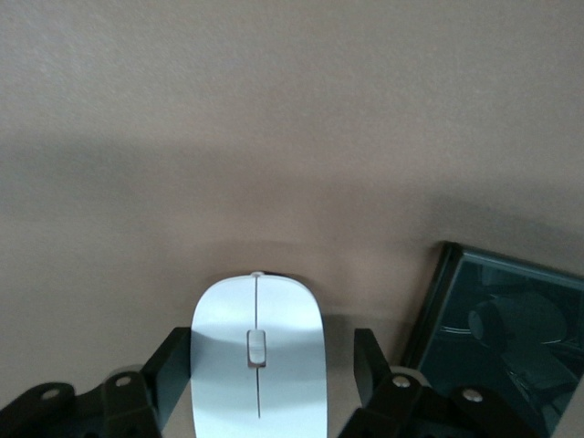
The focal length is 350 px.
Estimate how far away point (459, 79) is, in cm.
13.7
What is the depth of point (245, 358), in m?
0.140
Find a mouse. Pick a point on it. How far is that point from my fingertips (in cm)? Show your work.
Where the fingertips would meet: at (272, 356), depth ≈ 16.4 cm
Mouse: at (258, 358), depth ≈ 14.1 cm
Ahead = object depth − fingertip depth = 14.1 − 16.4 = -2.3 cm
Right of the fingertips ≈ -0.4 cm
Down from the fingertips ≈ -0.8 cm
Total distance = √(ahead² + right² + down²) = √((-2.3)² + (-0.4)² + (-0.8)²) = 2.5 cm
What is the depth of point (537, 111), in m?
0.139
